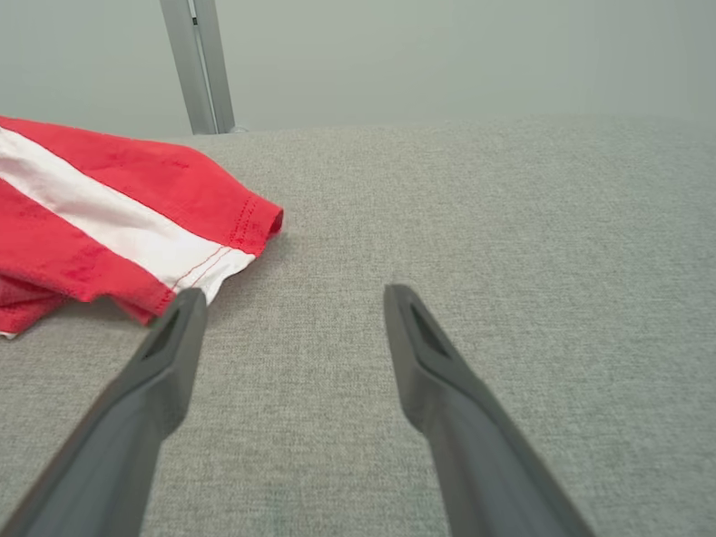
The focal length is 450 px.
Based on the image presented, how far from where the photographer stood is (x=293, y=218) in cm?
26.7

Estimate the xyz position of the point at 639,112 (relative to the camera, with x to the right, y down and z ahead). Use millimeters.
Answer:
(423, -239, 748)

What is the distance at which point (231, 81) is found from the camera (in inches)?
26.15

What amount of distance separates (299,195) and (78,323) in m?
0.153

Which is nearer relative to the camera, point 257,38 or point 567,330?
point 567,330

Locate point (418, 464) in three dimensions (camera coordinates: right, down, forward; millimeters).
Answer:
(21, 68, 161)

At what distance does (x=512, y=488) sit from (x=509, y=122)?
0.378 metres

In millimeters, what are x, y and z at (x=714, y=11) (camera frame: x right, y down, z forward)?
(484, -352, 670)

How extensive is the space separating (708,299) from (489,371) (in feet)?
0.380

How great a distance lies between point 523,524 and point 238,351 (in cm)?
14.7

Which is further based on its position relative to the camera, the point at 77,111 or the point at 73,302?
the point at 77,111

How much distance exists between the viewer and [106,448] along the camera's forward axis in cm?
6.2

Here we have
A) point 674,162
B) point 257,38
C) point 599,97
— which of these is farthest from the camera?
point 599,97

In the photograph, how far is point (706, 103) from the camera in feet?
2.469

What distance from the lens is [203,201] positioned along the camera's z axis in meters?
0.225

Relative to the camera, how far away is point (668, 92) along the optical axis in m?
0.735

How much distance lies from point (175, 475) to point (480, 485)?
0.406 ft

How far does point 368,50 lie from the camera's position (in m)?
0.655

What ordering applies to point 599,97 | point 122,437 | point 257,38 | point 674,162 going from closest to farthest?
point 122,437 → point 674,162 → point 257,38 → point 599,97

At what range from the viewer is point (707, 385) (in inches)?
7.62

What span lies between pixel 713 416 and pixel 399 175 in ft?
0.659

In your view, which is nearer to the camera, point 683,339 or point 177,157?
point 683,339

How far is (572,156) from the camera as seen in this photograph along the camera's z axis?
0.339 metres
